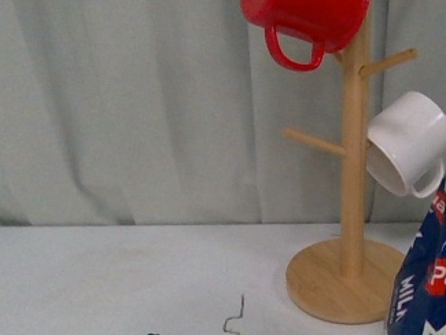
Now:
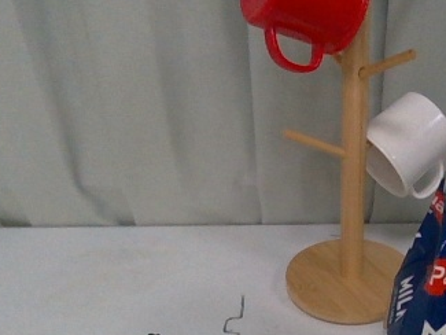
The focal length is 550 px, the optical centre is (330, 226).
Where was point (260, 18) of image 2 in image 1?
[260, 17]
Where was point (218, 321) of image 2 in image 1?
[218, 321]
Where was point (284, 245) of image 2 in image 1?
[284, 244]
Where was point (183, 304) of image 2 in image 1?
[182, 303]
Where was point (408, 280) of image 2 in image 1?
[408, 280]
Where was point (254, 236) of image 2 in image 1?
[254, 236]
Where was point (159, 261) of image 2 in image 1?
[159, 260]
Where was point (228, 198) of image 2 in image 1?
[228, 197]
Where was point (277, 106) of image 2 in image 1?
[278, 105]
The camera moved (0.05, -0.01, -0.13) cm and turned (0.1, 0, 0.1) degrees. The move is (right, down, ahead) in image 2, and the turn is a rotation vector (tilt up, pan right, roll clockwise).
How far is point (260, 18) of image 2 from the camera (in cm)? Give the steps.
Match in image 1: (260, 17)
Lens distortion: small
Without the rotation = (260, 17) rotated by (-0.1, 0, -0.1) degrees = (260, 18)
Disparity in x = 260 - 260 = 0 px, too small to triangulate
Depth ≈ 36.7 cm
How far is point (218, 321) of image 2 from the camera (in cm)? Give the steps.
Match in image 1: (218, 321)
Lens distortion: small
Without the rotation = (218, 321) rotated by (-0.1, 0, -0.1) degrees = (218, 322)
Disparity in y = 322 - 321 = 1 px, too small to triangulate
Depth ≈ 49.6 cm
